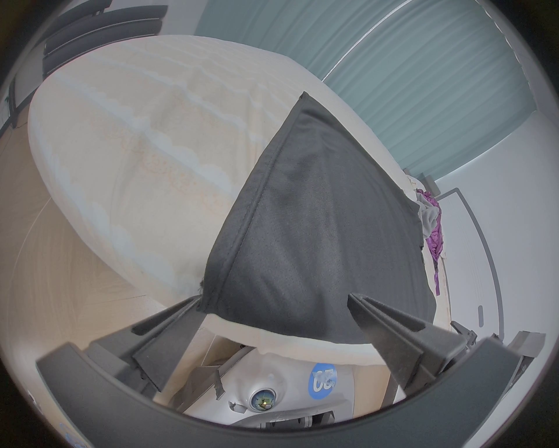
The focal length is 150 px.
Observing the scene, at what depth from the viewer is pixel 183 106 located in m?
0.12

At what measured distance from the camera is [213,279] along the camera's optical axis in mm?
87

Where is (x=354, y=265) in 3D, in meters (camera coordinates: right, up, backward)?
(0.088, -0.049, -0.162)

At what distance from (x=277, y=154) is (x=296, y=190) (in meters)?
0.05

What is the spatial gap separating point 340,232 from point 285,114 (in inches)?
8.30

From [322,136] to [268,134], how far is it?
12.4 cm

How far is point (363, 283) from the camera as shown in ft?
0.53

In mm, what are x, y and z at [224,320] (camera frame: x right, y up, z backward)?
(-37, -66, -90)

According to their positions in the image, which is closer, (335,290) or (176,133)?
(176,133)

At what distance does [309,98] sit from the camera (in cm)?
28.7

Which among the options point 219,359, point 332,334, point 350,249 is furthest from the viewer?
point 219,359

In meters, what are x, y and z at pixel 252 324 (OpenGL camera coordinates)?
(-0.018, -0.069, -0.092)

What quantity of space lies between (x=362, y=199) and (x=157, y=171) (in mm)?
271

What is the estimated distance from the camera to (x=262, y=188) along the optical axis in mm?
127

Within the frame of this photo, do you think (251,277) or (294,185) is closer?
(251,277)

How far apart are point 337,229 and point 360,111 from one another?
1673mm

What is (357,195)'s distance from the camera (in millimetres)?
227

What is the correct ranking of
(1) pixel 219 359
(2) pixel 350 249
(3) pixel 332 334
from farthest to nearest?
1. (1) pixel 219 359
2. (2) pixel 350 249
3. (3) pixel 332 334

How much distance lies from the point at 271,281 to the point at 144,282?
0.09 metres

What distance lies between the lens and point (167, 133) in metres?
0.10

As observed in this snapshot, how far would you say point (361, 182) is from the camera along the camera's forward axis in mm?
263

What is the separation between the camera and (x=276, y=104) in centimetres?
22.2
